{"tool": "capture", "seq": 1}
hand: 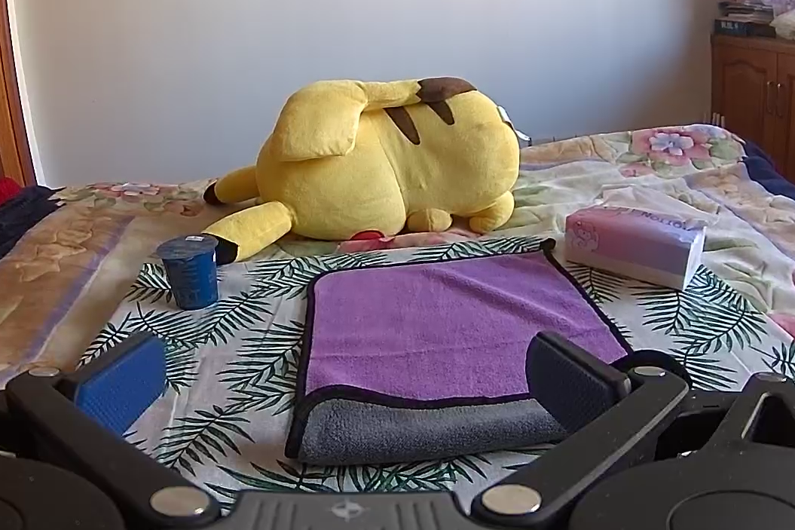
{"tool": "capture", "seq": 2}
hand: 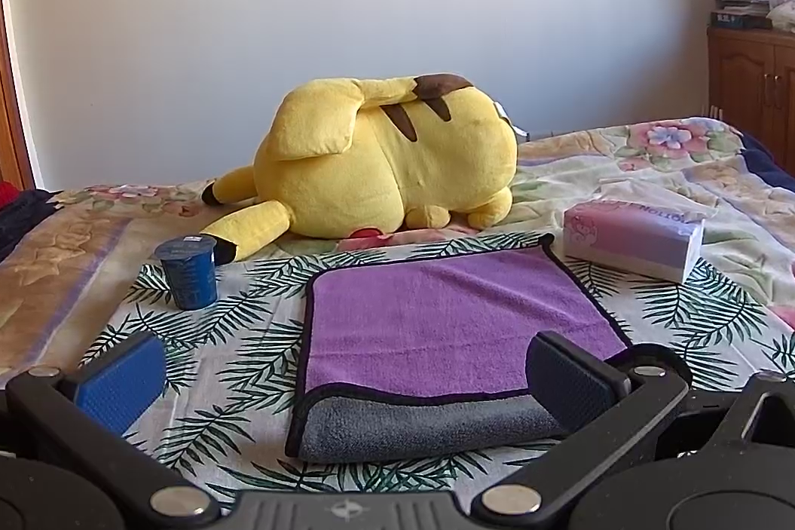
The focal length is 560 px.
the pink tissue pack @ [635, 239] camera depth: 22 inches
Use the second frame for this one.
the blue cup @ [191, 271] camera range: 23 inches
